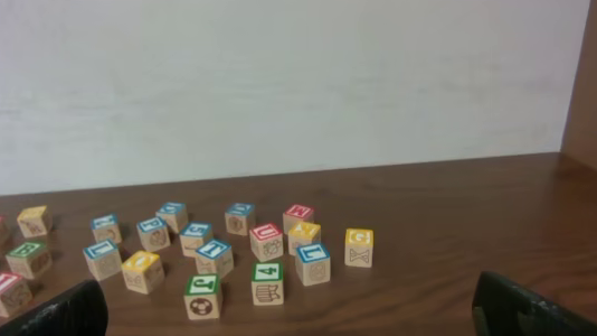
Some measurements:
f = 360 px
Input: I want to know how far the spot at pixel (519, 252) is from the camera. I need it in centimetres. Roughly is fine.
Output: 42 centimetres from the camera.
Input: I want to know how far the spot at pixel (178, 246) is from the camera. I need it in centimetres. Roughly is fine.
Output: 45 centimetres from the camera.
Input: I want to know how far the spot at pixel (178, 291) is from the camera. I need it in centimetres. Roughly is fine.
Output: 37 centimetres from the camera.
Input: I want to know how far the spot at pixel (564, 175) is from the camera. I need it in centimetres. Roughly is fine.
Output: 60 centimetres from the camera.
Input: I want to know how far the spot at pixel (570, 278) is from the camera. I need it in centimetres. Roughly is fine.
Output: 38 centimetres from the camera.
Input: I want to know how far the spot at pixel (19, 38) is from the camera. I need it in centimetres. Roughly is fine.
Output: 51 centimetres from the camera.
